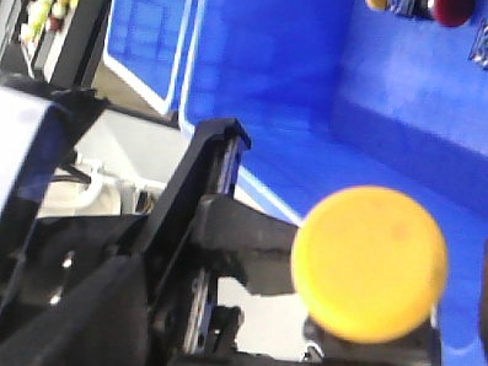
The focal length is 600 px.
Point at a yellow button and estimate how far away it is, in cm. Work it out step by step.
Location: (369, 253)
Edge pixels: (291, 264), (446, 264)
Size in pixels = 446 − 291 = 155 px
True size ≈ 3.6 cm
Depth = focal length × true size / size in pixels = 600 × 3.6 / 155 = 13.9 cm
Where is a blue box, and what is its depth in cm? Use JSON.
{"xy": [349, 93], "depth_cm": 58.6}
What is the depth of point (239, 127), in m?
0.245
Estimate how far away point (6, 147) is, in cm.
17.3
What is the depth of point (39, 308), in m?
0.188
